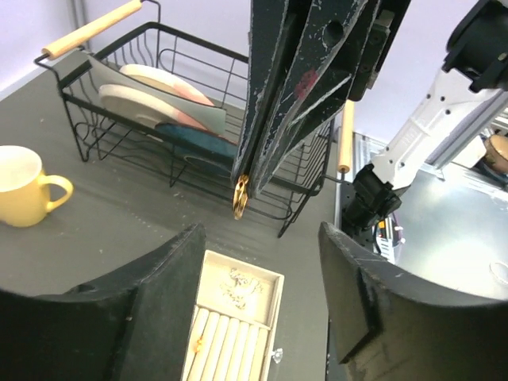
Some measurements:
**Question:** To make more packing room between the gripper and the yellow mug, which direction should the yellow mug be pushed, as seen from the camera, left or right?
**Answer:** left

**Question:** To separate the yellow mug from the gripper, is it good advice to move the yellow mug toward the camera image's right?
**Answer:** no

